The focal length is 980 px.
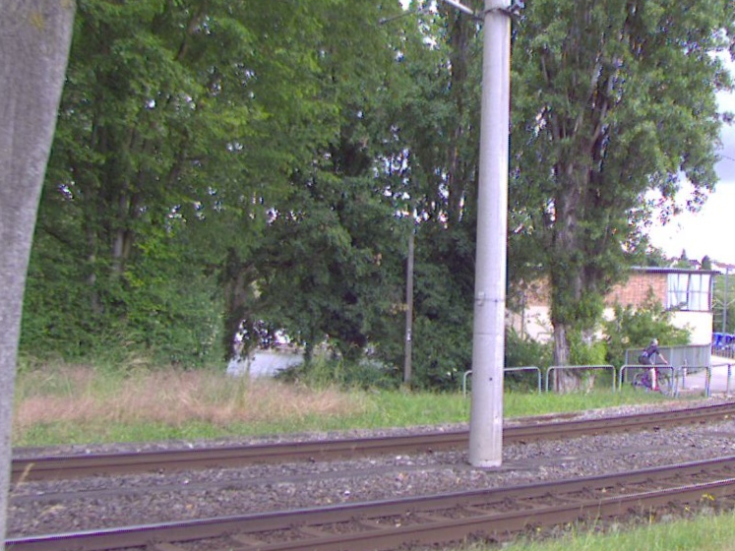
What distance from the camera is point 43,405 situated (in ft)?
47.8

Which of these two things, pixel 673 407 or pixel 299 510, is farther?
pixel 673 407

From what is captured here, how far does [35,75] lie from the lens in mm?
3005

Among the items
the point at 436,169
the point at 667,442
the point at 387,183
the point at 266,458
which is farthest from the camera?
the point at 436,169

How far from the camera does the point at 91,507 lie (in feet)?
27.1

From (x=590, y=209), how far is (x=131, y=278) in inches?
546

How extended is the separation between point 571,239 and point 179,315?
1273 centimetres

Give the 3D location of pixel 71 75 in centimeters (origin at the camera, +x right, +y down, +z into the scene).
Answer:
(-93, -60, 318)

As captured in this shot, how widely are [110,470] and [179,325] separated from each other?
9.61m

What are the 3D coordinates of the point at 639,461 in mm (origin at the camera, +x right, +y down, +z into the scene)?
(3646, 2409, 12814)

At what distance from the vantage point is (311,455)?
11.9m

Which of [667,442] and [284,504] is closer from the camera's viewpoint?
[284,504]

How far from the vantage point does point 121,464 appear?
1039cm

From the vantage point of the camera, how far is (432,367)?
95.9 ft

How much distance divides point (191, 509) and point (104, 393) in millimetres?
6575

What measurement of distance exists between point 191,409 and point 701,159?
1870 centimetres

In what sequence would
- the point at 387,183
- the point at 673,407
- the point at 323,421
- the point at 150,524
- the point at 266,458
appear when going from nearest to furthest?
the point at 150,524 → the point at 266,458 → the point at 323,421 → the point at 673,407 → the point at 387,183

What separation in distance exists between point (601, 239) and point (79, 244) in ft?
49.2

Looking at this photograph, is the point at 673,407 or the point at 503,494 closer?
the point at 503,494

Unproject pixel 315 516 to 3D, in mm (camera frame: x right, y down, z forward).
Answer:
(-454, 2011, 8369)

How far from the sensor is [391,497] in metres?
8.86

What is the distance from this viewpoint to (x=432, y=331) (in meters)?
29.7

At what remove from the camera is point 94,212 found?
60.1 feet
